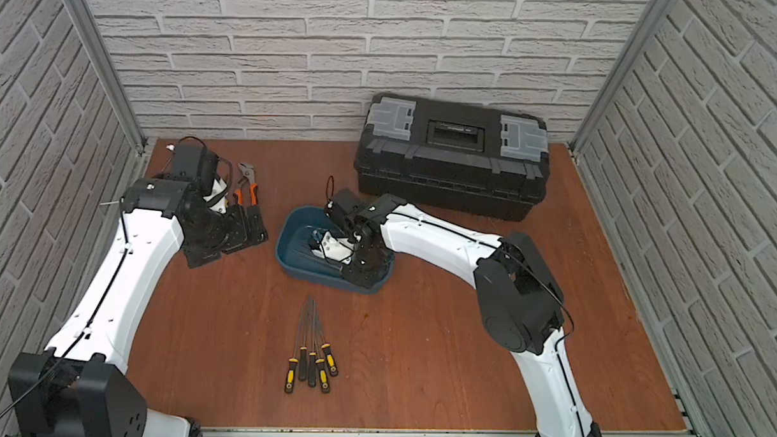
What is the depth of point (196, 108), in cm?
118.9
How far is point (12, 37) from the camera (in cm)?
78.1
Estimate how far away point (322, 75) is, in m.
1.116
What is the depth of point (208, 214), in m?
0.661
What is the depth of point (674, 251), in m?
0.917
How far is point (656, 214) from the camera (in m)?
0.968
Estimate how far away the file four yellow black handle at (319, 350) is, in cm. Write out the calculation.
Actual span ≈ 16.2 cm
Edge pixels: (312, 307), (326, 392)
Span in the image = sqrt((326 - 312)^2 + (392 - 307)^2) = 86 px
Focal length ≈ 460 px
Depth = focal length * actual span / span in the image = 460 * 16.2 / 86 = 86.7 cm
